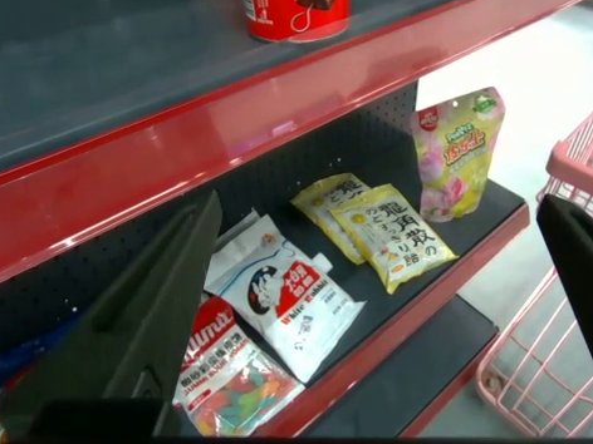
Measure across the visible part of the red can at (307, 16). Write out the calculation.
True size ≈ 6.1 cm
Endpoints: (246, 16), (348, 16)
Size in the image = 348 - 246 = 102 px
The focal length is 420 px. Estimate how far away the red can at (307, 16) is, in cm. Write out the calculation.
Distance = focal length * true size / size in the image = 420 * 6.1 / 102 = 25.1 cm
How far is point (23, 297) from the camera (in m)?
0.513
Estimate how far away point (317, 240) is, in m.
0.676
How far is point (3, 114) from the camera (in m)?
0.201
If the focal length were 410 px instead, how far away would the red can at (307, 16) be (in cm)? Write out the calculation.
Distance = focal length * true size / size in the image = 410 * 6.1 / 102 = 24.5 cm
